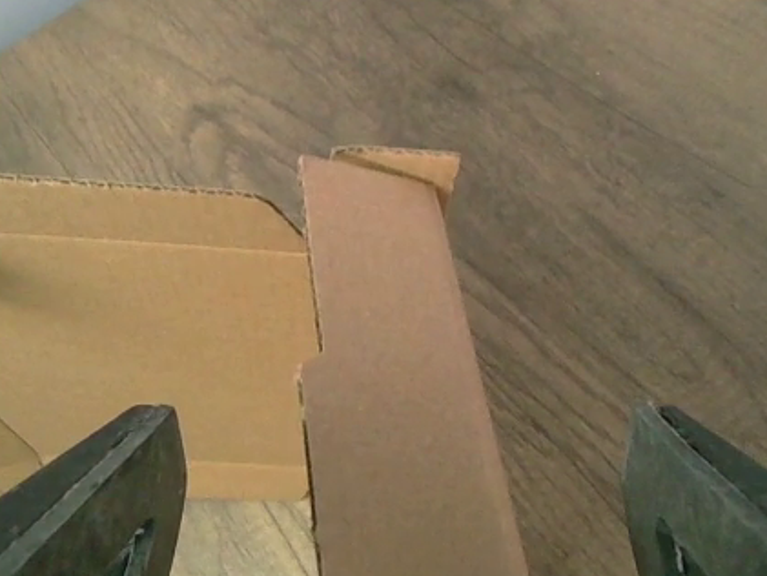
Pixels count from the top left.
[request] Moving forward 20 centimeters along where it's aimed, does the hand stay short of the paper box near (64, 305)?
[reply] no
[request] Please give the horizontal and the vertical move that line up the jaws with the cardboard strip near (414, 509). I need it in cm.
[reply] right: 0.2 centimeters, down: 1.1 centimeters
[request] How far left or right should I steer the arm to line up with the paper box near (64, 305) in cm?
[reply] left: 9.3 centimeters
